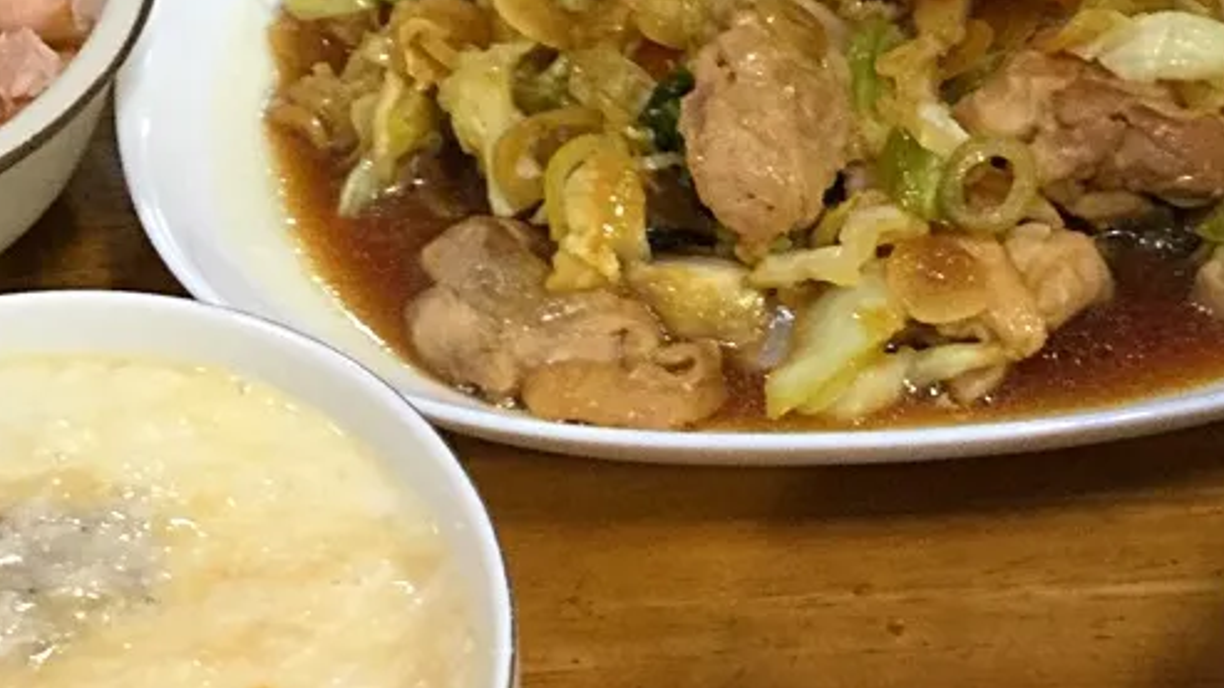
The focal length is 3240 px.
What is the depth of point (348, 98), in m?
0.579
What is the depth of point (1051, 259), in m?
0.549
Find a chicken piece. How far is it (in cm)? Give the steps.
Pixel: (552, 336)
Edge pixels: (420, 262), (721, 408)
Size in the image = sqrt((721 - 420)^2 + (408 - 262)^2) = 335 px
Physical size ≈ 5.6 cm
Distance = focal length * physical size / size in the image = 3240 * 5.6 / 335 = 54.2 cm
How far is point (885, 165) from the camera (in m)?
0.559
